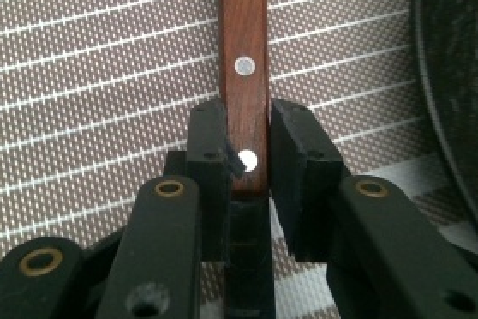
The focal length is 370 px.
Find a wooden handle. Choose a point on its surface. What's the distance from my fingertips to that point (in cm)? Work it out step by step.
Where the fingertips would meet: at (242, 133), depth ≈ 11.2 cm
Wooden handle: at (235, 50), depth ≈ 9.6 cm
Forward = object depth - fingertip depth = 9.6 - 11.2 = -1.6 cm
Right of the fingertips ≈ -0.3 cm
Down from the fingertips ≈ -2.2 cm
Distance = sqrt(forward^2 + right^2 + down^2) = sqrt((-1.6)^2 + (-0.3)^2 + (-2.2)^2) = 2.7 cm
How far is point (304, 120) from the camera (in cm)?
8.8
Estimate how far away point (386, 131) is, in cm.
12.0
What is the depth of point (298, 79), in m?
0.12
